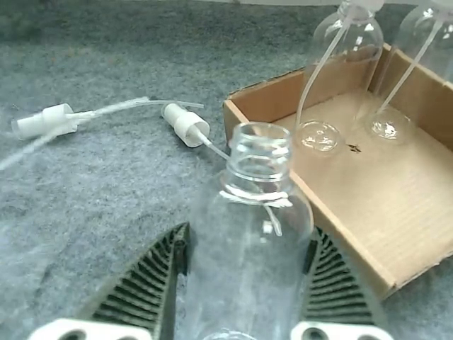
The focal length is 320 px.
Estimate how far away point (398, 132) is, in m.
0.253
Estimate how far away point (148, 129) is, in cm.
26.4
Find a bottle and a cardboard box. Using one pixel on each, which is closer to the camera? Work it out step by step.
Bottle: pixel (252, 217), depth ≈ 10.2 cm
Cardboard box: pixel (381, 198), depth ≈ 22.1 cm
Compare the depths: 10.2 < 22.1
Answer: bottle
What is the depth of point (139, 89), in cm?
29.6
